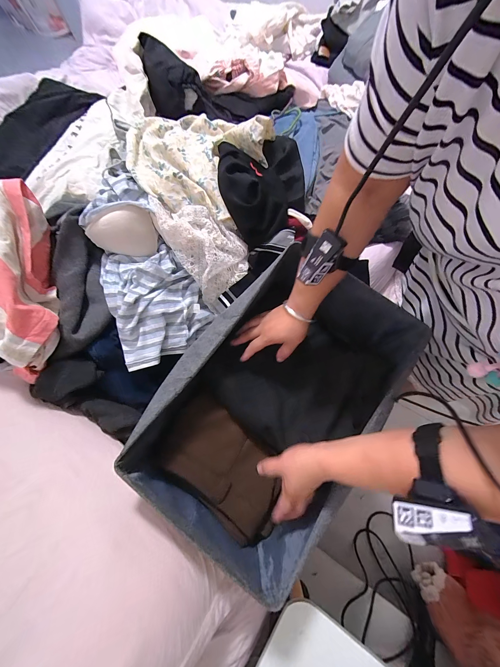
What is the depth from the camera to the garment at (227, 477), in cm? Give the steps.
Edge pixels: (170, 428), (271, 526)
Physical size across the line of sight ~ 25.5 cm
Size in pixels = sqrt((271 - 170)**2 + (526 - 428)**2) = 141 px
Focal length ~ 260 px
Depth = focal length * physical size / size in pixels = 260 * 25.5 / 141 = 47.0 cm
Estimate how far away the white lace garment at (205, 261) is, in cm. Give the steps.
Edge pixels: (149, 198), (221, 308)
Physical size across the line of sight ~ 28.2 cm
Size in pixels = sqrt((221 - 149)**2 + (308 - 198)**2) = 131 px
Depth = focal length * physical size / size in pixels = 260 * 28.2 / 131 = 56.0 cm
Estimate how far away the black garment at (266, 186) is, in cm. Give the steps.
Edge pixels: (266, 140), (266, 243)
Physical size across the line of sight ~ 23.1 cm
Size in pixels = 243 - 140 = 103 px
Depth = focal length * physical size / size in pixels = 260 * 23.1 / 103 = 58.3 cm
